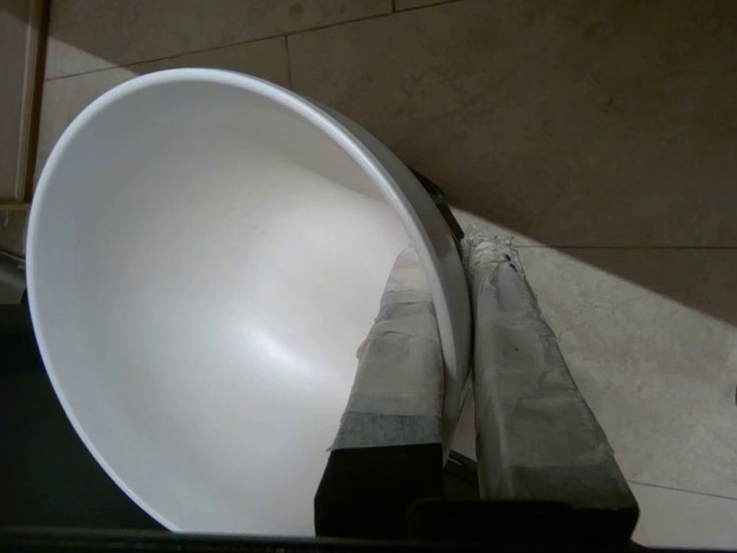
Which is farther out, pixel (x=363, y=220) or pixel (x=652, y=435)? pixel (x=652, y=435)
what is distance of pixel (x=57, y=97) to the camera 104.4 cm
Figure out whether pixel (x=691, y=516) or pixel (x=182, y=230) is nearer the camera. pixel (x=182, y=230)
Which object lies further away from the lens, pixel (x=63, y=58) or pixel (x=556, y=59)? pixel (x=63, y=58)
In three-dimensional space, how far apart are pixel (x=182, y=230) and pixel (x=652, y=435)? 69.3 cm
How far would I have to move to get from pixel (x=691, y=516) to pixel (x=57, y=97) in a straight line? 133.0 cm
